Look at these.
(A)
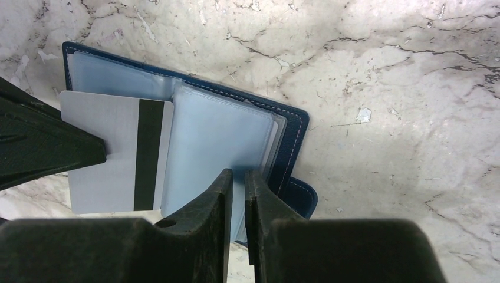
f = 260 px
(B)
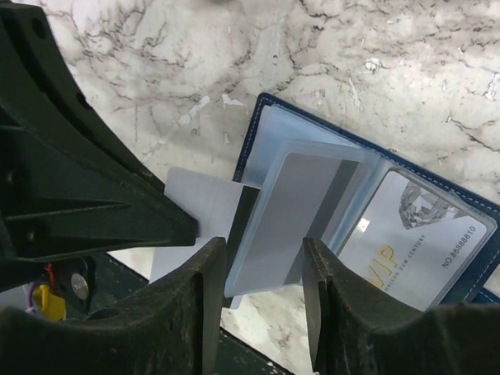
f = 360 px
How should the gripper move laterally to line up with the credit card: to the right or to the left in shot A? left
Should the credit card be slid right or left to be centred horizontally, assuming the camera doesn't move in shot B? left
